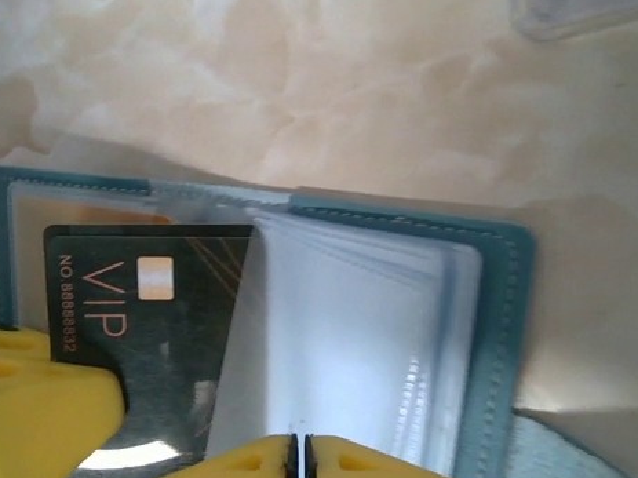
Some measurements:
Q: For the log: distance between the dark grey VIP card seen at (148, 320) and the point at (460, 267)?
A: 3.1 inches.
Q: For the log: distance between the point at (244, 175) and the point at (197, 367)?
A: 2.1 inches.
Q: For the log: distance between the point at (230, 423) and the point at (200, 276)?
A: 1.7 inches.
